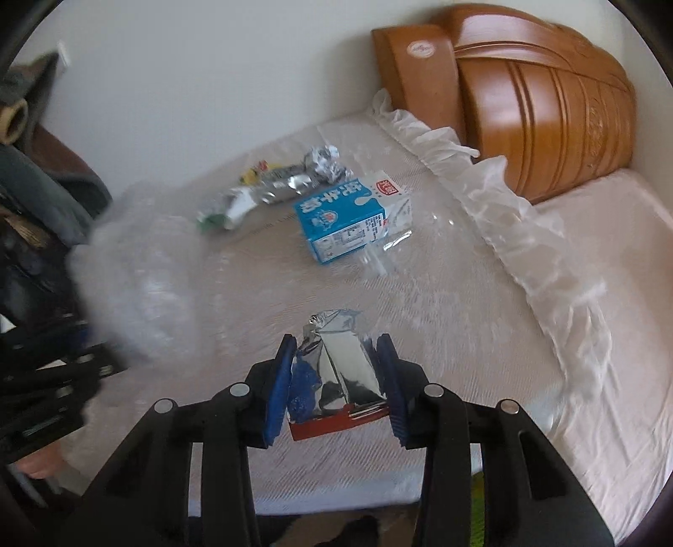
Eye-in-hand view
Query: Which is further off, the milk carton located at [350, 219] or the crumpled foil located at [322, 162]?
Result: the crumpled foil
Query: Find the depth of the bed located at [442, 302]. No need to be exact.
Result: 21 cm
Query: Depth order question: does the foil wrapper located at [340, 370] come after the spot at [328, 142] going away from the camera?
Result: no
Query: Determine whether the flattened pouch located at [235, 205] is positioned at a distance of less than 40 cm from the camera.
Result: yes
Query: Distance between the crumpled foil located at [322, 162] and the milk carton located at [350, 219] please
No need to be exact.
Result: 11 cm
